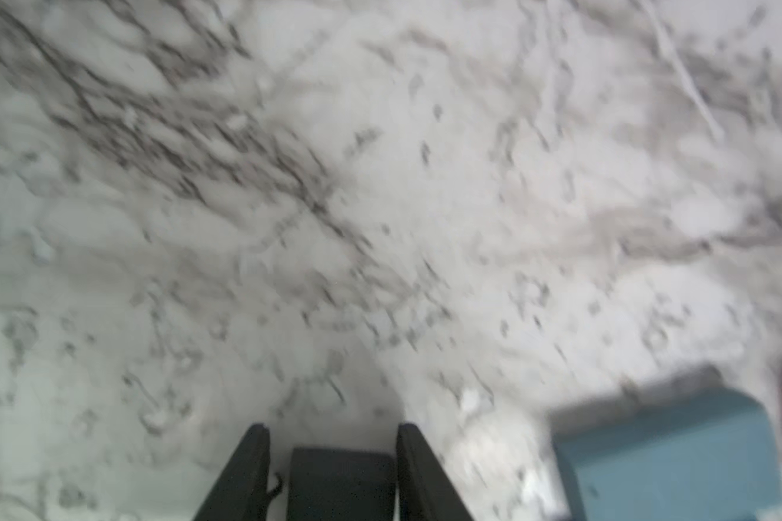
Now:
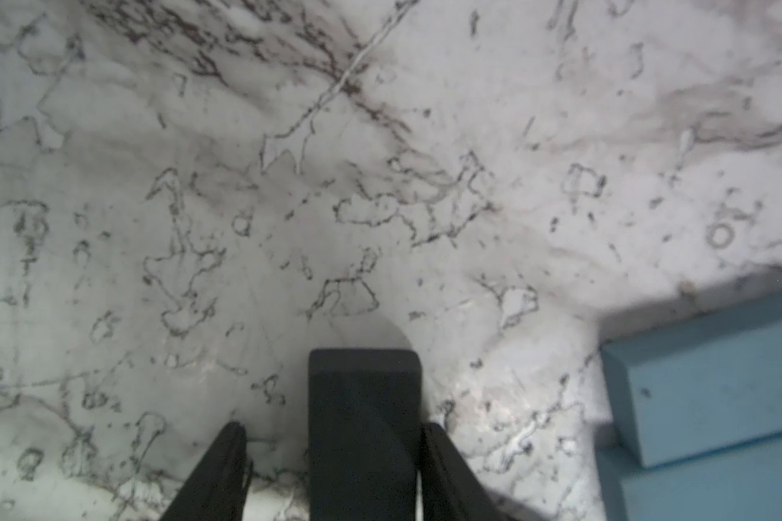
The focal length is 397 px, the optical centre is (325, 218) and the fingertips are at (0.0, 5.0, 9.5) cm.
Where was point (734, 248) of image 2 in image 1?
[668, 349]
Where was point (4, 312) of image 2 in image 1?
out of view
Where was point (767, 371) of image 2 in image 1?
[705, 471]
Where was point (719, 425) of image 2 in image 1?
out of view
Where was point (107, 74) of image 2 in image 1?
[99, 195]
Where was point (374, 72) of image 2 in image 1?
[338, 195]
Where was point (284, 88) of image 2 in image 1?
[258, 208]
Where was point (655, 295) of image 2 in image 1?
[600, 393]
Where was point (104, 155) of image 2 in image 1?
[93, 265]
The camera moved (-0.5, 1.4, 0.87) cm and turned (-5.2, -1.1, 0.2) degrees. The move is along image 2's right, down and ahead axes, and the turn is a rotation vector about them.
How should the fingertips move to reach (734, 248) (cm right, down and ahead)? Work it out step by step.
In image 1: (668, 349)
Lens distortion: small, but non-square pixels can throw off triangulation
Estimated depth ≈ 8.3 cm
Right of the camera = (x − centre x) × depth ÷ focal length = (734 − 325) × 8.3 ÷ 397 = 8.6 cm
Down from the camera = (y − centre y) × depth ÷ focal length = (248 − 218) × 8.3 ÷ 397 = 0.6 cm
From the fingertips = (right, down, depth) − fingertips = (8.6, 0.6, 8.3) − (0.0, 5.0, 9.5) = (8.6, -4.4, -1.2) cm
Between the fingers? no
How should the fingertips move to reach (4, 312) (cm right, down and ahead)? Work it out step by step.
In image 1: out of view, so can't triangulate
Estimated depth ≈ 8.8 cm
Right of the camera = (x − centre x) × depth ÷ focal length = (4 − 325) × 8.8 ÷ 397 = -7.1 cm
Down from the camera = (y − centre y) × depth ÷ focal length = (312 − 218) × 8.8 ÷ 397 = 2.1 cm
From the fingertips = (right, down, depth) − fingertips = (-7.1, 2.1, 8.8) − (0.0, 5.0, 9.5) = (-7.1, -2.9, -0.7) cm
Between the fingers? no
